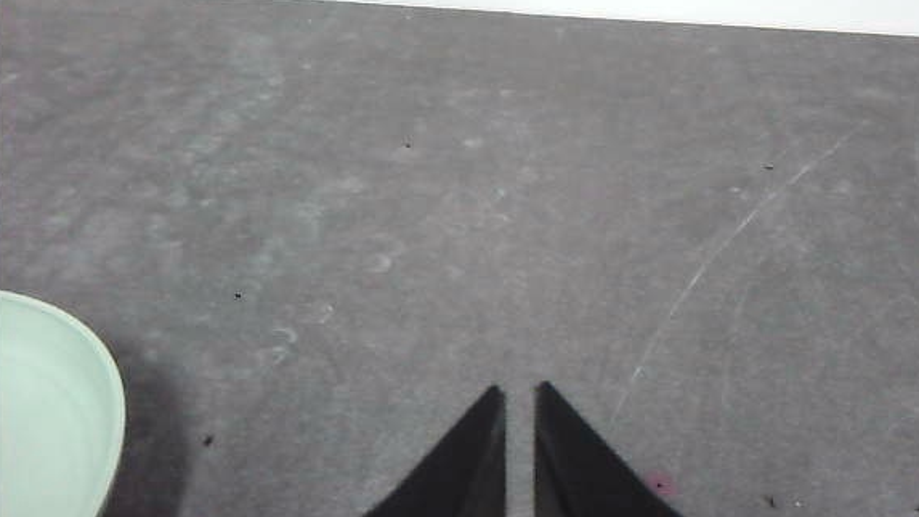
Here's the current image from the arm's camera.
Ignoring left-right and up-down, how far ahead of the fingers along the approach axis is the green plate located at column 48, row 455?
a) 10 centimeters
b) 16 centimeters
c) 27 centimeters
a) 10 centimeters
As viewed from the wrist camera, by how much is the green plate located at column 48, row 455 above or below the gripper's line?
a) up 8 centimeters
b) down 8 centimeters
b) down 8 centimeters
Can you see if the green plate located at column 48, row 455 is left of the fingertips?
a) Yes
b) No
a) Yes
